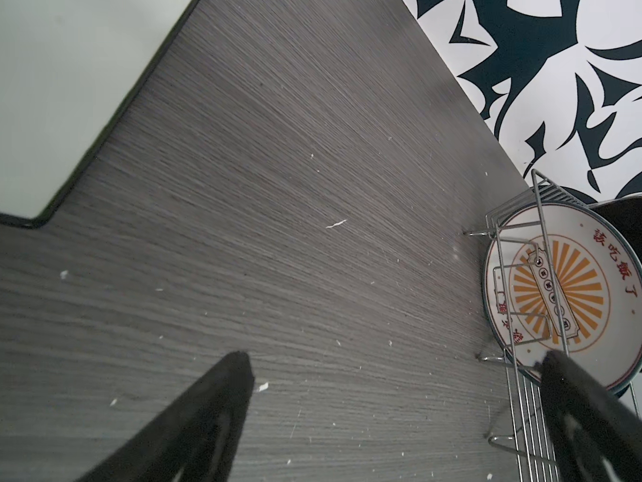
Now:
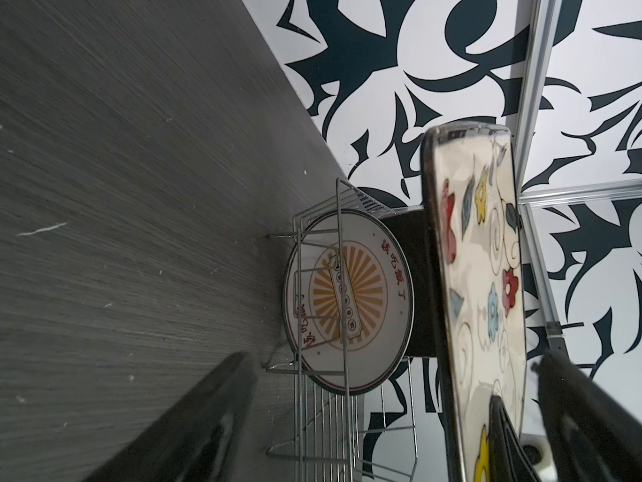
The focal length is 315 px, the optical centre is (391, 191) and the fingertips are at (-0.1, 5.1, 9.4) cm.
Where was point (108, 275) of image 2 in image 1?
[370, 259]
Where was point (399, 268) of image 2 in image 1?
[623, 260]
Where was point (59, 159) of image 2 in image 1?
[338, 174]
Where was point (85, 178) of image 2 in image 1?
[351, 187]
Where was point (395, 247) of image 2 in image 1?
[615, 237]
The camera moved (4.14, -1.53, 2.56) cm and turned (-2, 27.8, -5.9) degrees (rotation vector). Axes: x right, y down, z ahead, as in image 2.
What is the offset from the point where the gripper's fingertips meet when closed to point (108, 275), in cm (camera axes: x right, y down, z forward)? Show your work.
Match in image 1: (370, 259)
Lens distortion: small
With the camera's turn undone = (370, 259) rotated by (2, -27.8, 5.9) degrees = (190, 247)
Parallax in x = 190 - 108 = 82 px
Pixels from centre = 190 - 391 = -201 px
Depth = (focal length * move right - pixels from centre * move ahead) / parallax = (315 * 4.14 - (-201) * 2.56) / 82 = (1304.1 - (-514.56)) / 82 = 1818.66 / 82 = 22.2 cm
Right of the camera ≈ -20.0 cm
Down from the camera ≈ 5.5 cm
From the fingertips = (right, down, depth) - fingertips = (-20.0, 5.5, 22.2) - (-0.1, 5.1, 9.4) = (-19.9, 0.4, 12.8) cm
Between the fingers? no
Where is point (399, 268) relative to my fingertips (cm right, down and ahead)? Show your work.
Match in image 1: (623, 260)
Lens distortion: small
With the camera's turn undone = (623, 260) rotated by (2, -27.8, 5.9) degrees = (432, 249)
Parallax in x = 432 - 399 = 33 px
Pixels from centre = 432 - 391 = 41 px
Depth = (focal length * move right - pixels from centre * move ahead) / parallax = (315 * 4.14 - 41 * 2.56) / 33 = (1304.1 - 104.96) / 33 = 1199.14 / 33 = 36.3 cm
Right of the camera ≈ 1.0 cm
Down from the camera ≈ 8.3 cm
From the fingertips = (right, down, depth) - fingertips = (1.0, 8.3, 36.3) - (-0.1, 5.1, 9.4) = (1.1, 3.2, 26.9) cm
Between the fingers? no
